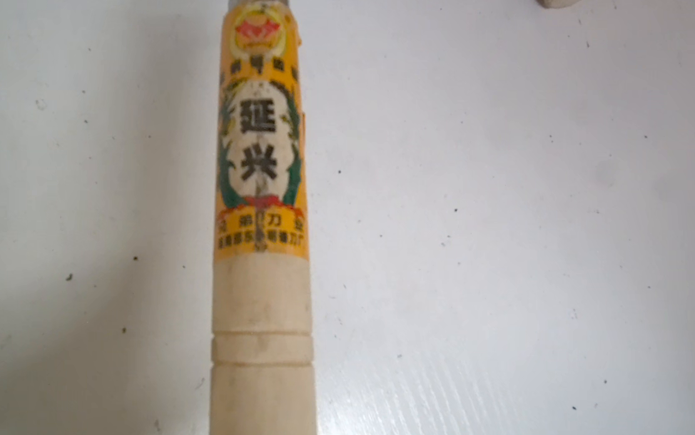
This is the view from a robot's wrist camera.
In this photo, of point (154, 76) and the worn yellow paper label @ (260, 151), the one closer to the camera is the worn yellow paper label @ (260, 151).
